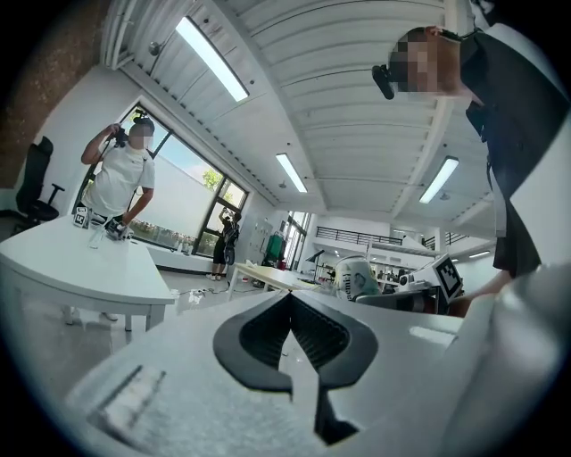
Q: Can you tell how far pixel [221, 198] is from the camera? Report lengths in metres. Round it. Number only.
A: 3.3
Q: Give me the range from the camera to pixel [235, 237]. Report lengths in metres. Round it. Number only.
A: 2.9
Q: Looking at this photo, what's the depth of pixel [288, 170]? Report lengths in metres. Round it. Number only.
A: 2.3
Q: Determine whether pixel [260, 248] or pixel [192, 281] is closer to the camera.
A: pixel [192, 281]
